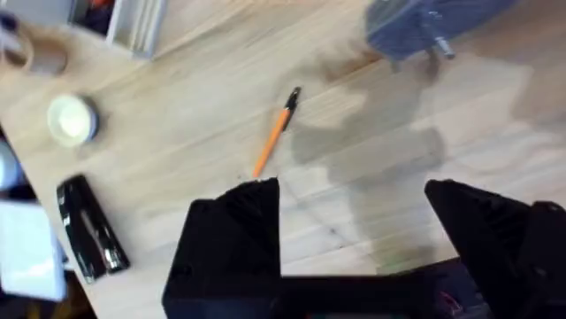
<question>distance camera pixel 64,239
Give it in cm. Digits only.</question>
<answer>57.6</answer>
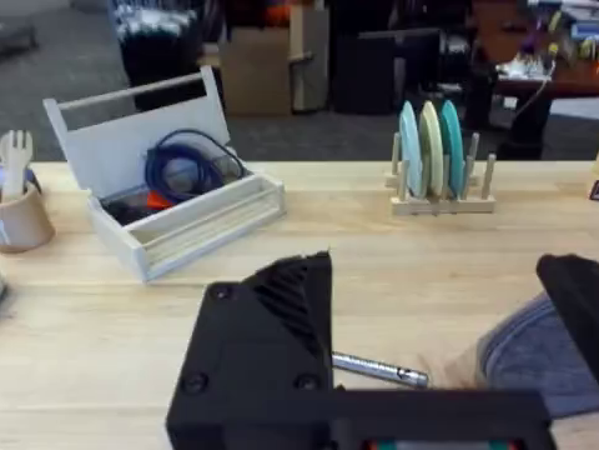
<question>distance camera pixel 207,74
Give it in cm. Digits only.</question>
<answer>56.2</answer>
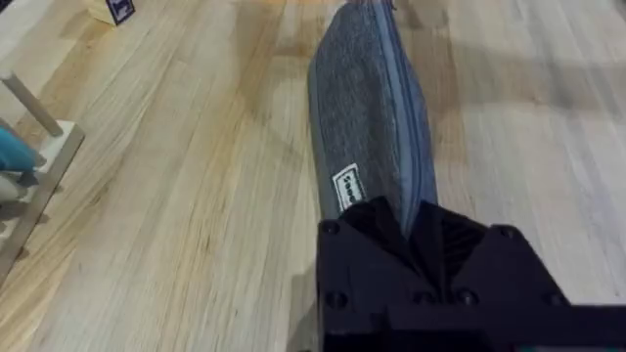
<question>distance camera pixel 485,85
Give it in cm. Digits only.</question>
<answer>34.8</answer>
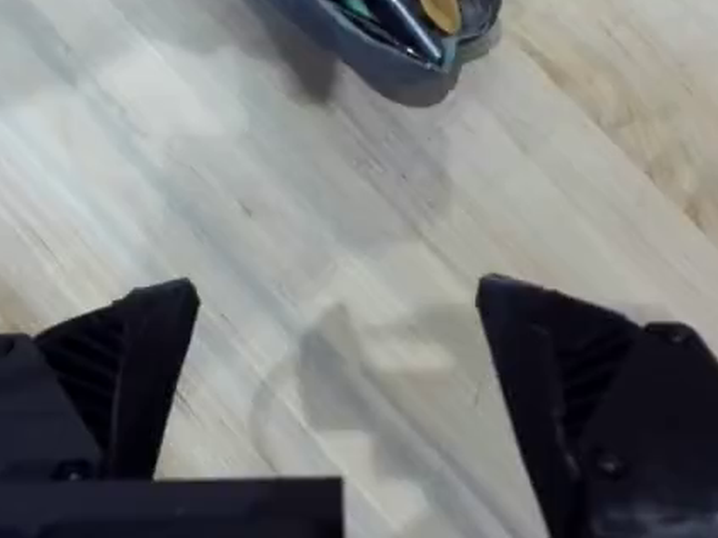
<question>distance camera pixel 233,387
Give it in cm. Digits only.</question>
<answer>43.4</answer>
